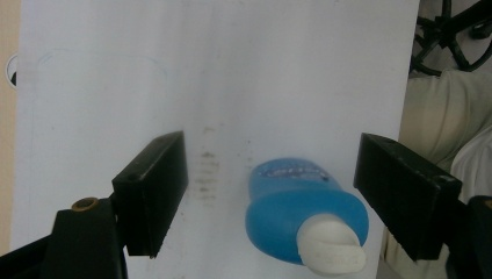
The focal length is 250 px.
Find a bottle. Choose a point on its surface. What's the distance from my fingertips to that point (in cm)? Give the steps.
Where the fingertips would meet: pixel (267, 156), depth ≈ 11.4 cm
Bottle: pixel (308, 220), depth ≈ 14.9 cm
Ahead = object depth - fingertip depth = 14.9 - 11.4 = 3.5 cm
Right of the fingertips ≈ 2.7 cm
Down from the fingertips ≈ 4.0 cm
Distance = sqrt(ahead^2 + right^2 + down^2) = sqrt(3.5^2 + 2.7^2 + 4.0^2) = 6.0 cm
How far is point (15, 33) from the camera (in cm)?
34.1
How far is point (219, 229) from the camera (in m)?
0.33
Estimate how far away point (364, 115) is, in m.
0.32
